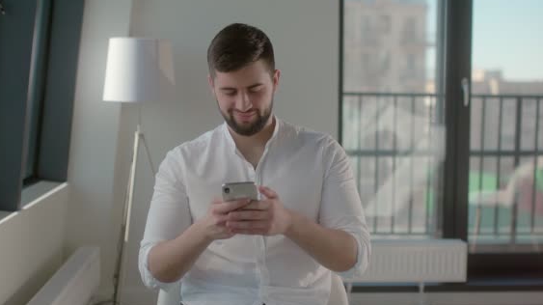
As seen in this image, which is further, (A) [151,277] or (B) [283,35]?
(B) [283,35]

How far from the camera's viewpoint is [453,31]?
4250mm

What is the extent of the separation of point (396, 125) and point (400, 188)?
1.47 feet

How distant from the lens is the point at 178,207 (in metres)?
1.88

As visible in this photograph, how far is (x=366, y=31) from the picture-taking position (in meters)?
4.34

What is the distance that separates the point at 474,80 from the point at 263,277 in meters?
3.05

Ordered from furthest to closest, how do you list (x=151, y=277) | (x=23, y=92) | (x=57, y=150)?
(x=57, y=150) → (x=23, y=92) → (x=151, y=277)

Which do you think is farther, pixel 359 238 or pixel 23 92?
pixel 23 92

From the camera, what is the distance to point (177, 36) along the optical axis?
3.99 m

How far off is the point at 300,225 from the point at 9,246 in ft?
4.96

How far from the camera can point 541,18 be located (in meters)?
4.45

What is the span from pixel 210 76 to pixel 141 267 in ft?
1.90

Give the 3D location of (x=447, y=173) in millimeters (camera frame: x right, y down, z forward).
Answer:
(1153, 136, 4318)

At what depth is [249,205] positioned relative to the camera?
161 centimetres

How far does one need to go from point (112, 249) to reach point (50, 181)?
0.58 metres

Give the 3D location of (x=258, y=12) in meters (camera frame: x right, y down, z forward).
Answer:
(-0.08, -0.86, 4.05)

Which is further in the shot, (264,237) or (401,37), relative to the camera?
(401,37)

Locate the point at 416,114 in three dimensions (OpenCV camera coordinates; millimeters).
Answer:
(982, -258, 4464)

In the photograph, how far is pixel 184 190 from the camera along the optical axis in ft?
6.33

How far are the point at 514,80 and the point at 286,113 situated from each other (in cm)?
165

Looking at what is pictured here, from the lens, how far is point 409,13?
4.32 metres

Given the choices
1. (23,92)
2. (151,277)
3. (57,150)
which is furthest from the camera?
(57,150)

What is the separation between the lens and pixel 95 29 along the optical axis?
3791 mm
